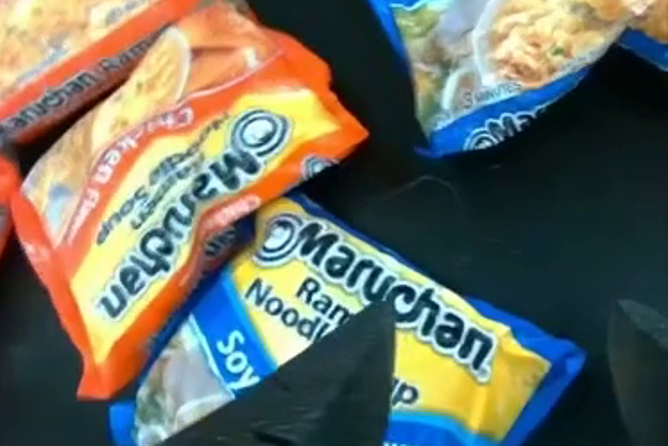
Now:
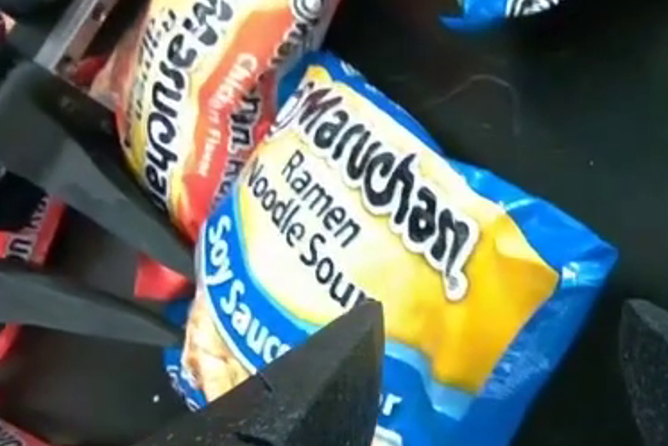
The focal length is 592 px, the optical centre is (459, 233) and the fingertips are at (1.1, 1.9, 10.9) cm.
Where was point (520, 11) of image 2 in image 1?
[472, 148]
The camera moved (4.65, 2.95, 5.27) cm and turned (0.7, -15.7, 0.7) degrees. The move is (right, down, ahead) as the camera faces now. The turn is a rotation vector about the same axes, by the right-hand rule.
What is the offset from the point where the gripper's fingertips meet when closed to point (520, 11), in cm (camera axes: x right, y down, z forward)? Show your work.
Match in image 1: (472, 148)
Lens distortion: small
Without the rotation = (472, 148) rotated by (-0.7, 15.7, -0.7) degrees = (638, 151)
Disparity in y = 151 - 11 = 140 px
Pixels from centre = 151 - 233 = -82 px
Depth = (focal length × move down - pixels from centre × move ahead) / disparity = (592 × 2.95 - (-82) × 5.27) / 140 = (1746.4 - (-432.14)) / 140 = 2178.54 / 140 = 15.6 cm
Right of the camera = (x - centre x) × depth / focal length = (520 - 459) × 15.6 / 592 = 1.6 cm
Down from the camera = (y - centre y) × depth / focal length = (11 - 233) × 15.6 / 592 = -5.8 cm
From the fingertips = (right, down, depth) - fingertips = (1.6, -5.8, 15.6) - (1.1, 1.9, 10.9) = (0.5, -7.7, 4.7) cm
Between the fingers? no
